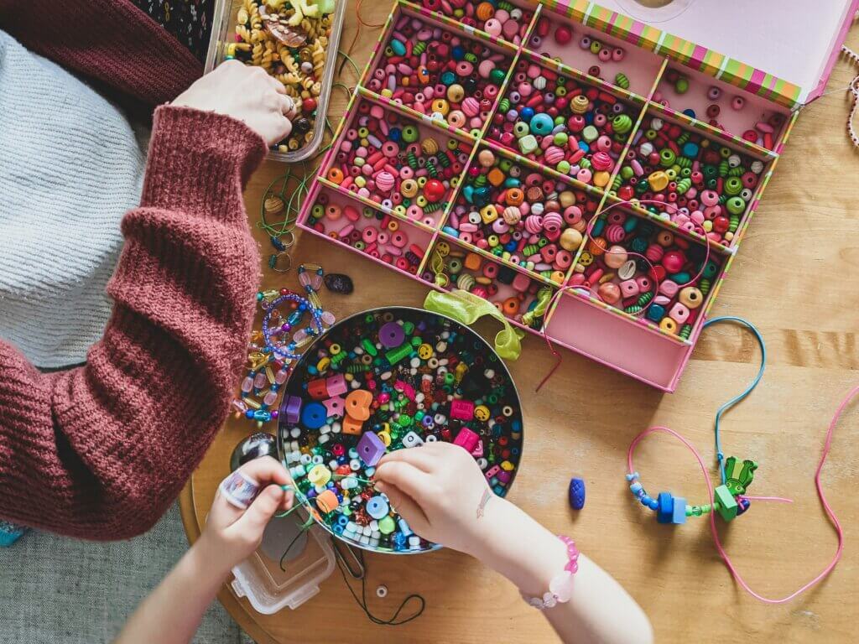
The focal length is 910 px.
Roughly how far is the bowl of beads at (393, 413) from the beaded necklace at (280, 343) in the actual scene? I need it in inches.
4.2 in
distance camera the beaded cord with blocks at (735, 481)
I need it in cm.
70.4 cm
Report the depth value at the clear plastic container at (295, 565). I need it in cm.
70.0 cm
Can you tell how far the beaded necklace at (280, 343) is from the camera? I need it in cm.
72.7 cm
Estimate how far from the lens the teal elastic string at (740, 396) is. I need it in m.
0.727 m
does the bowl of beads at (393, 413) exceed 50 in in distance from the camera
no
